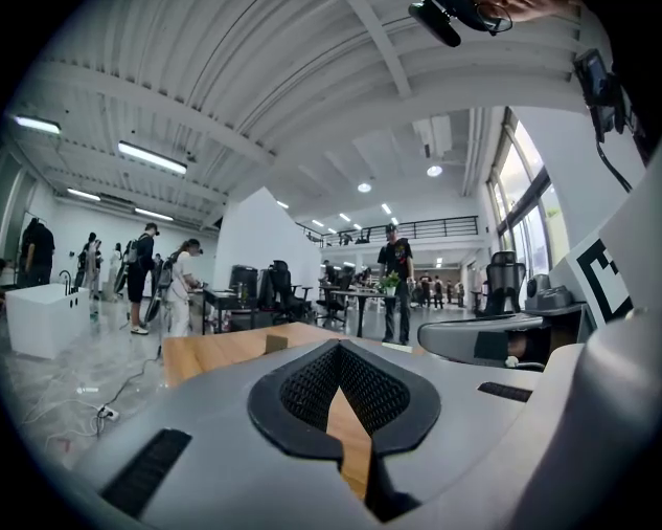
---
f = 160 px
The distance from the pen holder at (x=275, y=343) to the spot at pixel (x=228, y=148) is 2.66 meters.
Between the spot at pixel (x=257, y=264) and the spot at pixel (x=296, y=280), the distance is 1.65 meters.
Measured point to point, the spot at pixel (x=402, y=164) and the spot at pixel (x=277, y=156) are 5.31 meters apart.
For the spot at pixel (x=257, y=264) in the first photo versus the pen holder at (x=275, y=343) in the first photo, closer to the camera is the pen holder at (x=275, y=343) in the first photo.
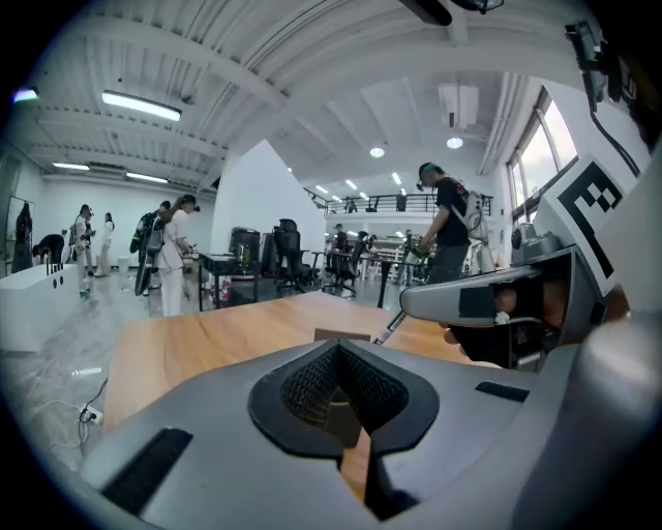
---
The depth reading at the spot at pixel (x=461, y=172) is 4.65 meters.
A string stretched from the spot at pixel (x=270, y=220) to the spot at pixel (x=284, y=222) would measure 1.94 meters.
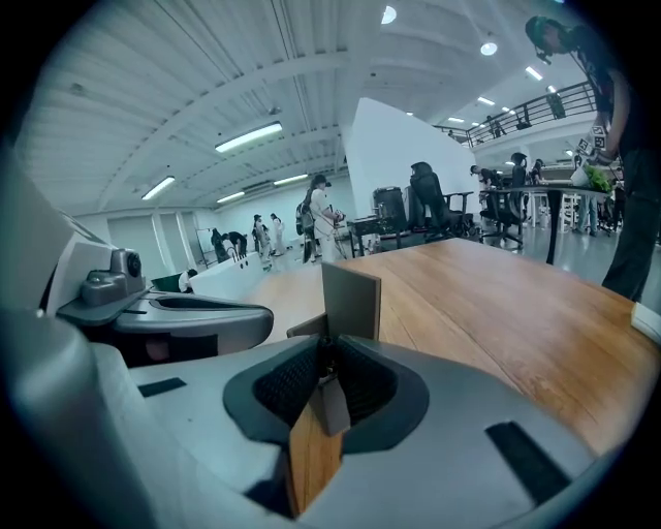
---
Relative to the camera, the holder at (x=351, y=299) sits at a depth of 0.14 meters.
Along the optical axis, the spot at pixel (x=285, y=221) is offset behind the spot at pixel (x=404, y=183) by 1.76 meters.
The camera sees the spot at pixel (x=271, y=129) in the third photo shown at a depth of 1.87 meters.
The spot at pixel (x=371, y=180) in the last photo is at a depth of 2.93 meters.
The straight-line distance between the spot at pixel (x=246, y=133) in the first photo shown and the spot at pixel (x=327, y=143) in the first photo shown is 1.10 meters.
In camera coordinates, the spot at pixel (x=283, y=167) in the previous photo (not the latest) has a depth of 3.92 meters.
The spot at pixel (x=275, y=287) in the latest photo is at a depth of 0.56 meters.
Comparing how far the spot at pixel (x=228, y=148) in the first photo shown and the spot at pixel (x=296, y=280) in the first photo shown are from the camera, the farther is the spot at pixel (x=296, y=280) in the first photo shown.
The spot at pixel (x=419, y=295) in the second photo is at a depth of 0.12 meters.
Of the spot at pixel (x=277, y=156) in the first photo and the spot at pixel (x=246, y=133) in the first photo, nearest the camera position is the spot at pixel (x=246, y=133) in the first photo.
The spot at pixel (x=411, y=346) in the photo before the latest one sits 0.44 meters from the camera.
